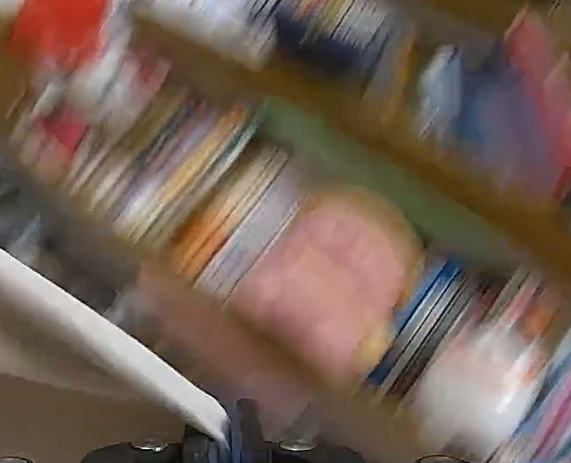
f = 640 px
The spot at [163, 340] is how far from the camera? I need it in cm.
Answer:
68.3
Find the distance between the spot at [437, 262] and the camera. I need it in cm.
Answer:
79.8
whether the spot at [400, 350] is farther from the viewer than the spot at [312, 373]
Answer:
Yes
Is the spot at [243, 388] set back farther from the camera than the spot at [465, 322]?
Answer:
No
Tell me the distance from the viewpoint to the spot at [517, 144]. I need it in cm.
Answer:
80.0
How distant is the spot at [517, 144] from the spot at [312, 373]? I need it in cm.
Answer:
40.2
